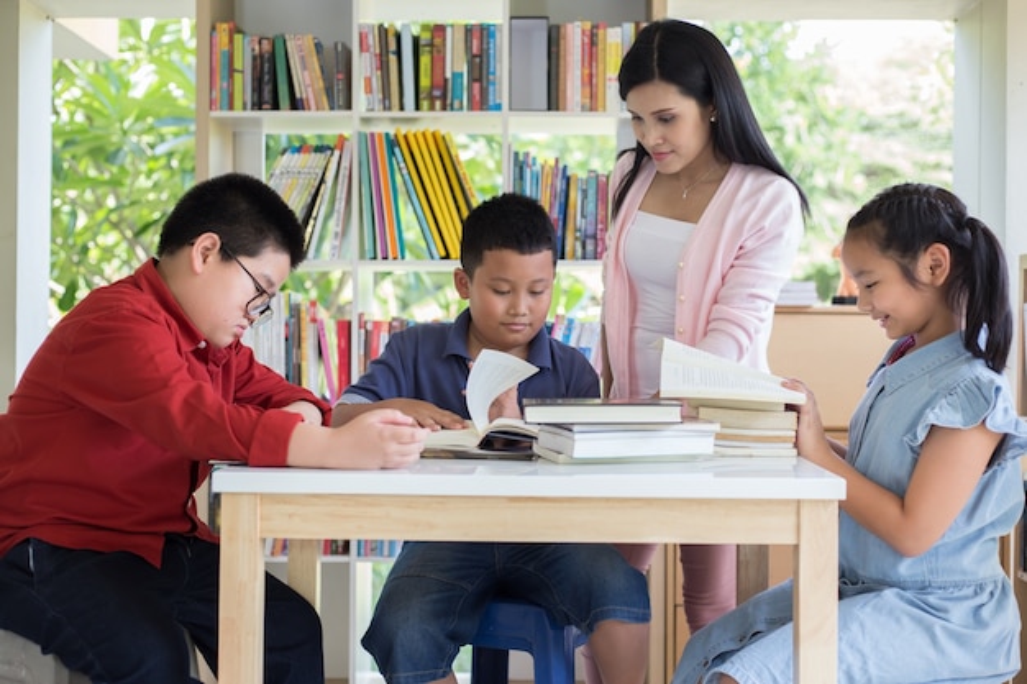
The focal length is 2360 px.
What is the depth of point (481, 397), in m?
3.641
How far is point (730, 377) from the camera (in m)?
3.502
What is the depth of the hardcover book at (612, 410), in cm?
343.3
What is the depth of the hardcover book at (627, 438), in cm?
343.1
